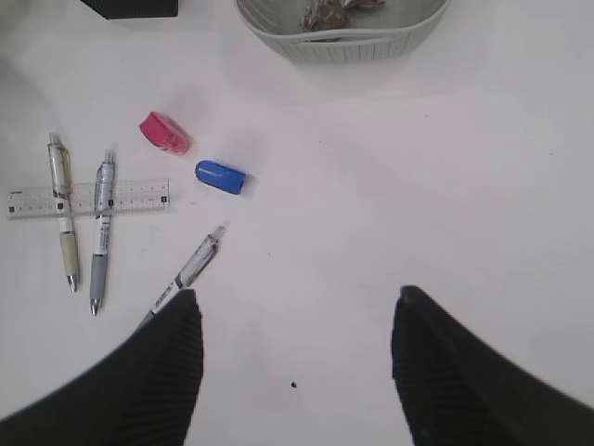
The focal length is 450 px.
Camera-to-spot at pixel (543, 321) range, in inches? Roughly 14.2 inches.
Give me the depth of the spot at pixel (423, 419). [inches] Roughly 3.8 inches.
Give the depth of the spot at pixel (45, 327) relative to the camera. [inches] Roughly 17.0 inches.
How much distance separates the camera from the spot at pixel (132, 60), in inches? Roughly 16.7 inches.
